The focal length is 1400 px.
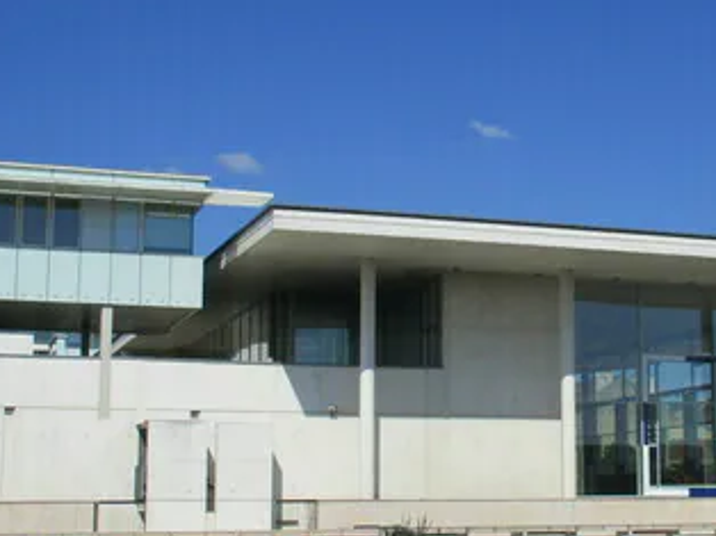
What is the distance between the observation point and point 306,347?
37.3 m

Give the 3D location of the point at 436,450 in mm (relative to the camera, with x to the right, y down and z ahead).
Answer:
(1987, 4598, 35216)

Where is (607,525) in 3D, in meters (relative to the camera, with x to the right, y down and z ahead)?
(5.43, 5.62, 30.11)

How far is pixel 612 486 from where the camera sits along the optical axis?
3605 cm

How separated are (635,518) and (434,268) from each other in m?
8.03

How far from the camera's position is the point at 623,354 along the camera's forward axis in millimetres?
36787

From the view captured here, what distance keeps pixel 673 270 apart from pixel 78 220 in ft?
48.9

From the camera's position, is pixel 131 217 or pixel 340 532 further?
pixel 131 217

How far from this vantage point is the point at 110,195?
33.7 m

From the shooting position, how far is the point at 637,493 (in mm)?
35991

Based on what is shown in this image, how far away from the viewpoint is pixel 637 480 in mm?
36181

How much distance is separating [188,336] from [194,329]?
1810mm

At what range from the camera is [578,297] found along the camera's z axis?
36.5 meters

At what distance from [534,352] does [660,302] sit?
4.02m

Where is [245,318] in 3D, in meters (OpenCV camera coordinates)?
(-3.31, 1.49, 42.00)

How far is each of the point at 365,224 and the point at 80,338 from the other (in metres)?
8.83

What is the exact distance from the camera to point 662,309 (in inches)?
1475

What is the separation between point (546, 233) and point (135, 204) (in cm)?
978

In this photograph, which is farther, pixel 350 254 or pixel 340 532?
pixel 350 254

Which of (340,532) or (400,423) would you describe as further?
(400,423)

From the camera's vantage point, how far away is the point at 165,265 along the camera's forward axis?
112 feet
